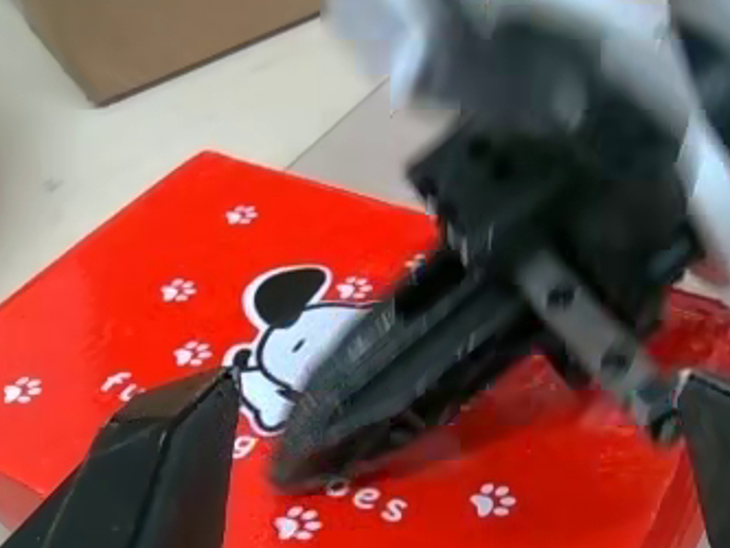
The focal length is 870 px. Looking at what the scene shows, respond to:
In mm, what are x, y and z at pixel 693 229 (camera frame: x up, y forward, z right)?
(9, 178, 68)

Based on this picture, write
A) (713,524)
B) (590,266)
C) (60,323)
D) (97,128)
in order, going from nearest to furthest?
(713,524), (590,266), (60,323), (97,128)

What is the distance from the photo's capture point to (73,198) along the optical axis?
465 millimetres

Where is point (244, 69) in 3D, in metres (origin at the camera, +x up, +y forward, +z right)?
(0.123, 0.539, -0.073)

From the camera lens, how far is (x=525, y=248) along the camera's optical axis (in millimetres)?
180

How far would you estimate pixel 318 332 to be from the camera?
265mm

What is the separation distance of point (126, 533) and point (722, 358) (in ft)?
0.714

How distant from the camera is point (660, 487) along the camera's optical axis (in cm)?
20.8

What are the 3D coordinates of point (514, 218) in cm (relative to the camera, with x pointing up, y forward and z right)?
(1.1, 17.5, 3.0)

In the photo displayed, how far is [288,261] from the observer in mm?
291

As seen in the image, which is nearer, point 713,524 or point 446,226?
point 713,524

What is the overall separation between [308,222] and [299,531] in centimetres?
12.6

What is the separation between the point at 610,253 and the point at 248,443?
0.111m

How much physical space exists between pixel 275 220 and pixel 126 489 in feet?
0.792

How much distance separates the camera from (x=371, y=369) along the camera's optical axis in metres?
0.204

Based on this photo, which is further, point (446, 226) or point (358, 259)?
point (358, 259)

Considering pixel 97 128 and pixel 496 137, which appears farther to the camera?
pixel 97 128

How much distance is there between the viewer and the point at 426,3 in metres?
0.149

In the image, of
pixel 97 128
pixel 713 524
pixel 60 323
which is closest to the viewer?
pixel 713 524

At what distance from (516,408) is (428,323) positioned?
0.045 meters

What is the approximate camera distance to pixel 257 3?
1.784 ft

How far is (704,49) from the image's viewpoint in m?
0.202

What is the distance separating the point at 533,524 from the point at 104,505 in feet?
0.510
